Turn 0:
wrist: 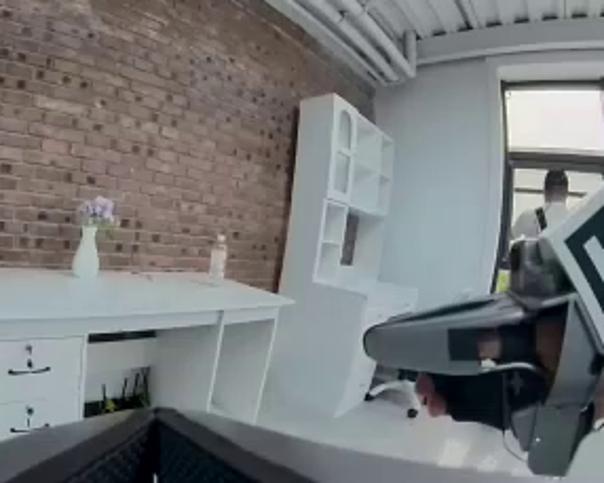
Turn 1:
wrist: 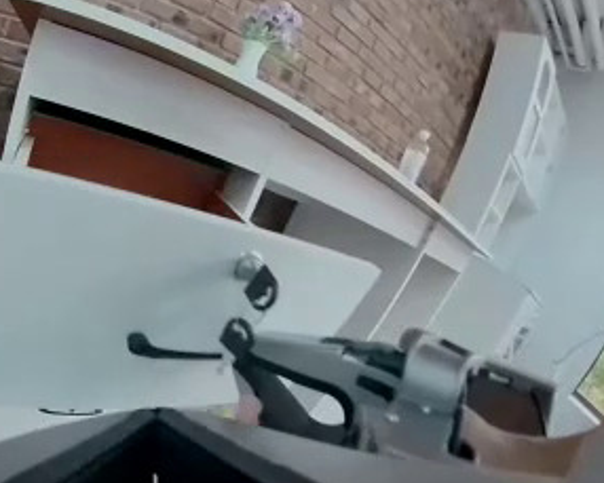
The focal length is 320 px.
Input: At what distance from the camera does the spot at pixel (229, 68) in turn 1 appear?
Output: Close to 0.29m.
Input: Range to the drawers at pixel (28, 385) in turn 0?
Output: Estimated at 0.56m.
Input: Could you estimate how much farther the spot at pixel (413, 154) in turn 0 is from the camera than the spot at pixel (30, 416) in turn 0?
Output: I'd say 2.48m.
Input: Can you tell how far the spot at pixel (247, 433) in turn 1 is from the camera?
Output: Estimated at 0.08m.
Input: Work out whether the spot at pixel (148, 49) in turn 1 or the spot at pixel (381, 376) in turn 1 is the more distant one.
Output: The more distant is the spot at pixel (148, 49) in turn 1.
